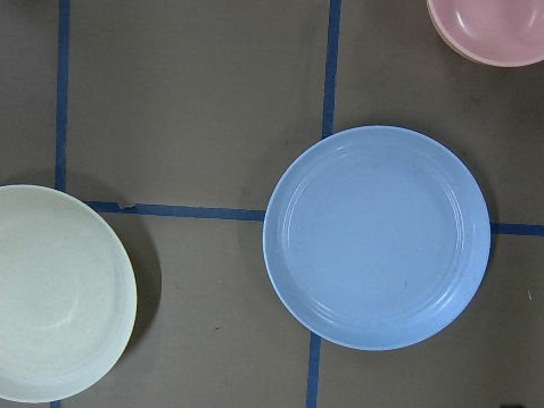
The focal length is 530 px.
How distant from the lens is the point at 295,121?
1.603ft

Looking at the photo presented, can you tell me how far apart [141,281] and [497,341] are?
1.115 feet

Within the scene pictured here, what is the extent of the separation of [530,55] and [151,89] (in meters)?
0.33

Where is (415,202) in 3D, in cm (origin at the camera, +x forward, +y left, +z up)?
(48.0, -13.1, 0.1)

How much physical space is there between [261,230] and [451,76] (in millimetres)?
222

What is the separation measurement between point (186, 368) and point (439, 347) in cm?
24.2

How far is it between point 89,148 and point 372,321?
1.009 feet

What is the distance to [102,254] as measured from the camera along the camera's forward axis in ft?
1.61

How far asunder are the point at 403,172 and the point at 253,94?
6.05 inches

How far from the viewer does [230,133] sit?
19.37 inches

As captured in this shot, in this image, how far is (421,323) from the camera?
0.48 metres

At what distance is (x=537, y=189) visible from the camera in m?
0.48

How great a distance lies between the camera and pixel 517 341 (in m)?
0.48

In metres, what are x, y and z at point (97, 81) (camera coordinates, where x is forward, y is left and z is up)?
(0.497, 0.160, 0.112)

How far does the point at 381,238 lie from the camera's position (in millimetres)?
484

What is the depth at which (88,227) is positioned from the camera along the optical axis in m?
0.48

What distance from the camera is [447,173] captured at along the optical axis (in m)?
0.47

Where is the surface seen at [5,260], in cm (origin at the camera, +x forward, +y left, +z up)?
(50.1, 24.9, -5.3)
